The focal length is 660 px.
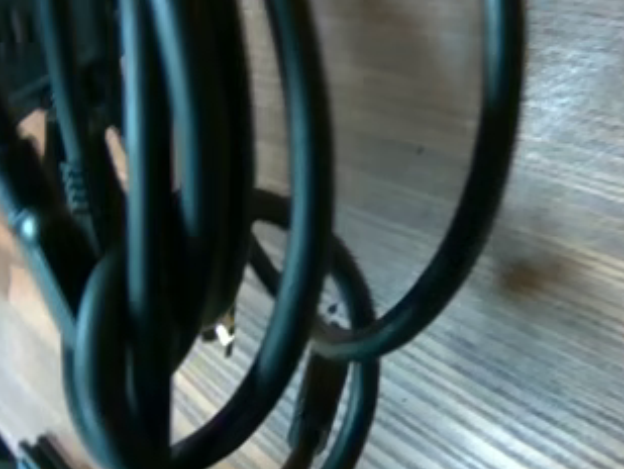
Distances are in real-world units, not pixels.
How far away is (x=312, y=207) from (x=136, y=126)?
2.7 centimetres

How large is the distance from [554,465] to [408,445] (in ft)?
0.18

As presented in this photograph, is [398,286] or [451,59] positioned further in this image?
[398,286]

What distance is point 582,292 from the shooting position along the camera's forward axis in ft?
0.56

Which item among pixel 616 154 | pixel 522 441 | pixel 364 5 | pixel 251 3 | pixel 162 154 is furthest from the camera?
pixel 251 3

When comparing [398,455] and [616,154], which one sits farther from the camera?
[398,455]

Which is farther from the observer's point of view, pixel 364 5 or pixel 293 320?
pixel 364 5

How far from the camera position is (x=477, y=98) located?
0.625 feet

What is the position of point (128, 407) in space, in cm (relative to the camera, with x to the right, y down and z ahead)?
(-2.7, 2.6, 9.7)

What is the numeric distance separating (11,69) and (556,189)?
14.0cm

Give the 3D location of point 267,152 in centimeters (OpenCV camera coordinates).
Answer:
(-1.7, -3.2, 26.5)

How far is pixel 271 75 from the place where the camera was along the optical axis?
0.845ft

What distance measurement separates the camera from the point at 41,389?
49.1 cm

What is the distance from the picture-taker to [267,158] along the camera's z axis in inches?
10.46

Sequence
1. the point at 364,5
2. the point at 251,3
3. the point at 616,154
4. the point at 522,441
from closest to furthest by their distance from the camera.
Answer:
the point at 616,154 < the point at 522,441 < the point at 364,5 < the point at 251,3

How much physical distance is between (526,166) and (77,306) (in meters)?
0.13

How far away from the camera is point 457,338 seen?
0.670ft

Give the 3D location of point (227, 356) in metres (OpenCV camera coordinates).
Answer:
(-0.038, 0.056, 0.301)

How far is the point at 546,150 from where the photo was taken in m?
0.18

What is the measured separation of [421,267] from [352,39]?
8.1 centimetres

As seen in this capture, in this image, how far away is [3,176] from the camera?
0.10m

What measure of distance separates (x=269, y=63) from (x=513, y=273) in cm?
12.8

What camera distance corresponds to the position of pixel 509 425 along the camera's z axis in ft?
0.63
